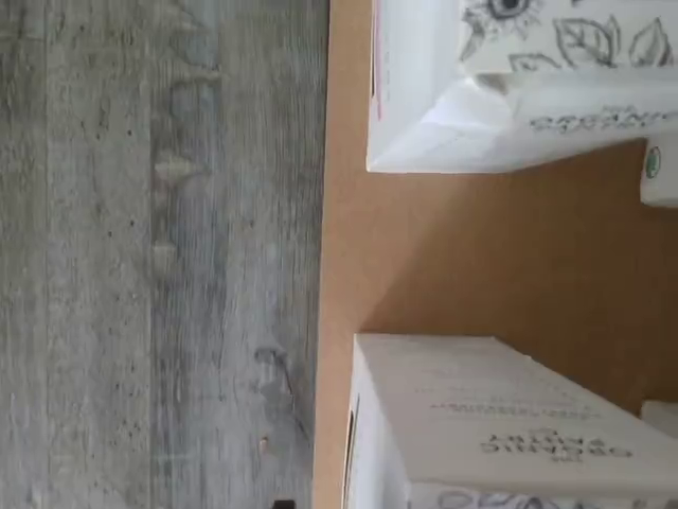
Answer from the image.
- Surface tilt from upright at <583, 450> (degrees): 1
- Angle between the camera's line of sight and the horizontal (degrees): 85
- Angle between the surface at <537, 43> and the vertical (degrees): 78
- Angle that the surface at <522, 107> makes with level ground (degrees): 80
